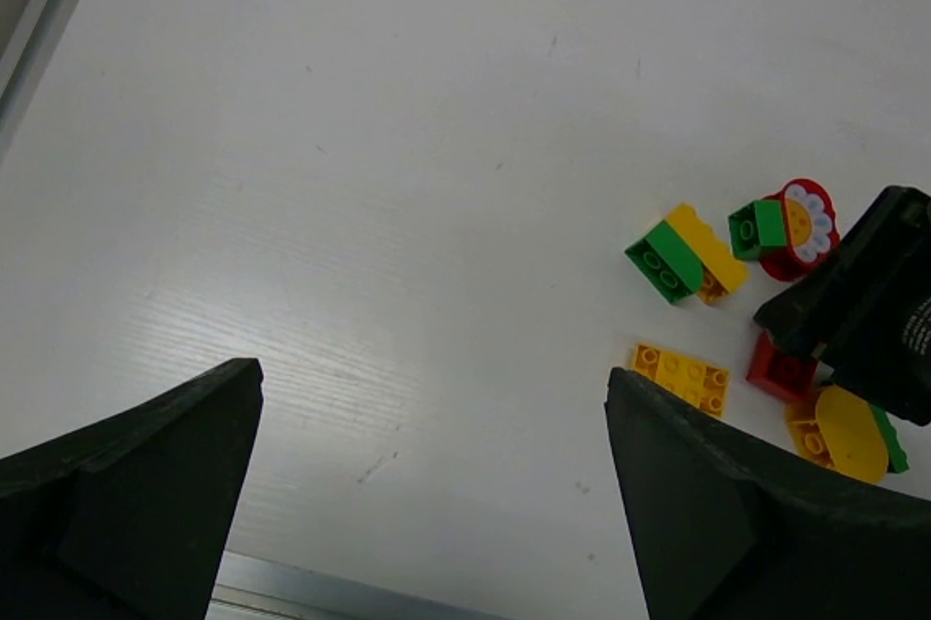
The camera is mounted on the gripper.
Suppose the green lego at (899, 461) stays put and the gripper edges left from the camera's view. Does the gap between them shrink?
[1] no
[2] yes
[1]
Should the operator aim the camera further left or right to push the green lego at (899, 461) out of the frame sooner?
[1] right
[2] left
[2]
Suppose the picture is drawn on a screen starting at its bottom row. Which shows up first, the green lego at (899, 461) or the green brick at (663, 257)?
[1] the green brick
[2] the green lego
[2]
